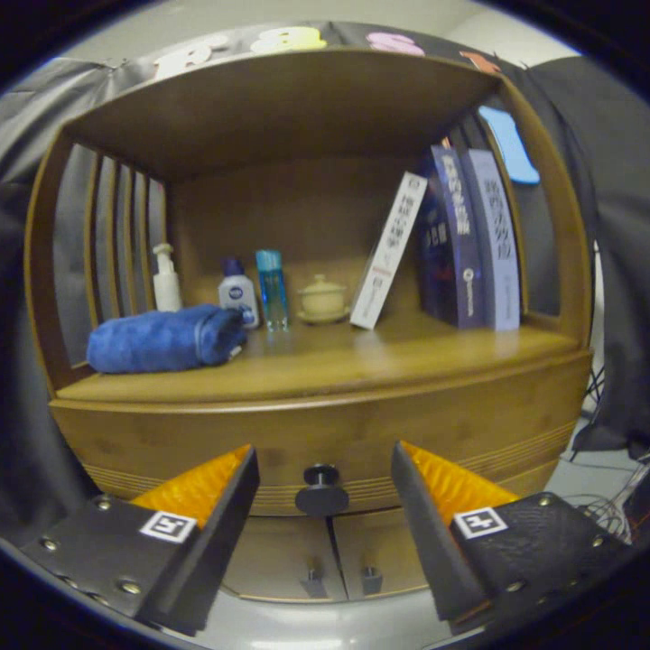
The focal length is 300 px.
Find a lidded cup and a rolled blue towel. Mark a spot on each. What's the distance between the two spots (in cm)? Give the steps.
Lidded cup: at (322, 298), depth ~ 43.2 cm
Rolled blue towel: at (163, 339), depth ~ 25.5 cm
Gap across the image ~ 16.5 cm
Depth gap = 43.2 - 25.5 = 17.7 cm
Distance = sqrt(gap across the image**2 + depth gap**2) = sqrt(16.5**2 + 17.7**2) = 24.2 cm
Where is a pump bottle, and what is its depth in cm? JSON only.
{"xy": [165, 280], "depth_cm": 42.1}
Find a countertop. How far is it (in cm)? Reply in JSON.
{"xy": [366, 357], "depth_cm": 26.2}
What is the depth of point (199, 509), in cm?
8.1
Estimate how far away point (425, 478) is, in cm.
10.8
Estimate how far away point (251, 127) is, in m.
0.333
